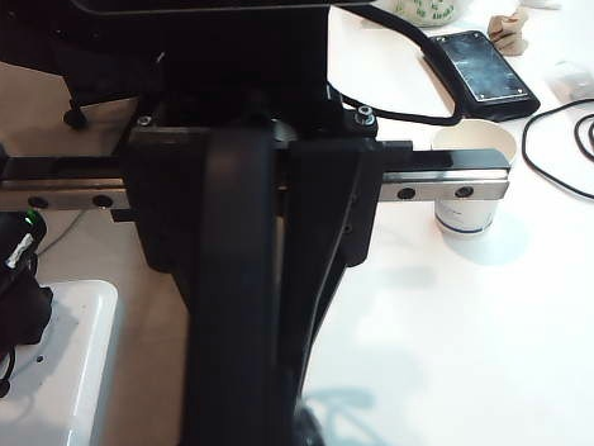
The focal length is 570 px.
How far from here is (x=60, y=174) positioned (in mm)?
201

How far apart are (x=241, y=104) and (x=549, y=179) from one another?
18.84 inches

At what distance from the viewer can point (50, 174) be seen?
0.659 ft

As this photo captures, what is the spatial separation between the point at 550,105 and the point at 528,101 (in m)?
0.044

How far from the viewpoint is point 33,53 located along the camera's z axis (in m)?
1.427

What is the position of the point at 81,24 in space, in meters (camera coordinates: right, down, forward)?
(-0.089, -0.082, 0.237)

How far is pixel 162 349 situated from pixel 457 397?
1.053 meters

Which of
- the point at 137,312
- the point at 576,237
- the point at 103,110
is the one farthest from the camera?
the point at 103,110

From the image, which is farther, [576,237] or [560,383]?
[576,237]

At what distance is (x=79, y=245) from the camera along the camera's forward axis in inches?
64.78

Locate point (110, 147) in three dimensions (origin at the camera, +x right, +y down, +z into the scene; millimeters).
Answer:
(-622, -252, 1929)

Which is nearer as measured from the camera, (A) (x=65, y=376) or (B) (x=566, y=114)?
(A) (x=65, y=376)

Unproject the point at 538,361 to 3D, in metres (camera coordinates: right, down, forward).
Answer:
(0.189, 0.108, 0.454)

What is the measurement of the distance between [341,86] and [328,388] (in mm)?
424

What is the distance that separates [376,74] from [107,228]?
3.781ft

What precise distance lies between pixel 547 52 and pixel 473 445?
0.555 metres

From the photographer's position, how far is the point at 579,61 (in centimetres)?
73.4

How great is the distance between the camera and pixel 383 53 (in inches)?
31.25

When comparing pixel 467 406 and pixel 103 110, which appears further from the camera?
pixel 103 110

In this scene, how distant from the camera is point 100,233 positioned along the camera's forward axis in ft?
5.468

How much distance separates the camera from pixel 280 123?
189mm

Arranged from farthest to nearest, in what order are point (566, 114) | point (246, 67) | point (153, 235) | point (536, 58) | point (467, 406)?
1. point (536, 58)
2. point (566, 114)
3. point (467, 406)
4. point (246, 67)
5. point (153, 235)

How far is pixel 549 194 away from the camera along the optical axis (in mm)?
576
